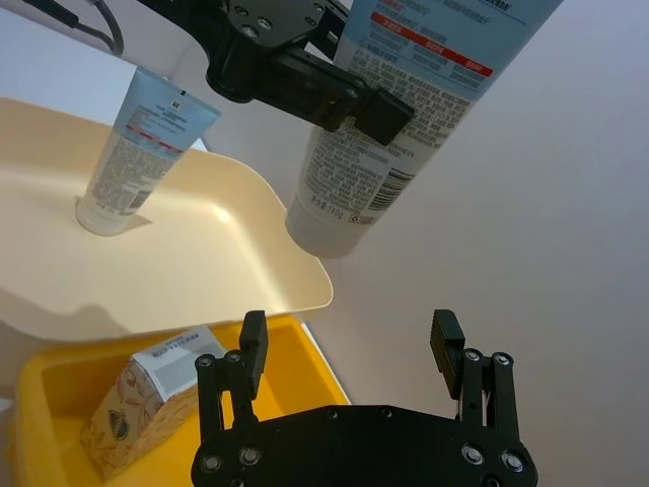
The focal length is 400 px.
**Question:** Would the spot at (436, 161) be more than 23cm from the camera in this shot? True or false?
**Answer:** true

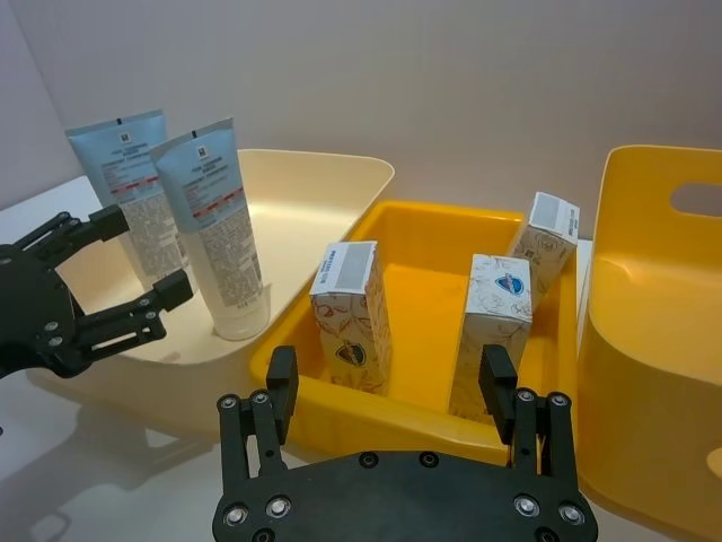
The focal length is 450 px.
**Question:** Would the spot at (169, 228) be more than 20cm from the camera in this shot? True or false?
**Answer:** true

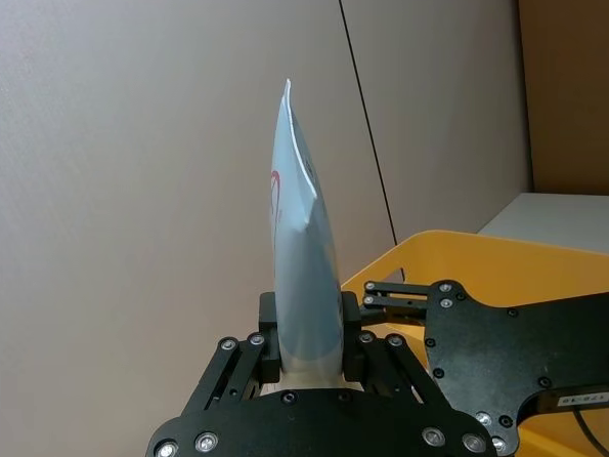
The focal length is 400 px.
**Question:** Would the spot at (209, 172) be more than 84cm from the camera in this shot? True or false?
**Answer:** false

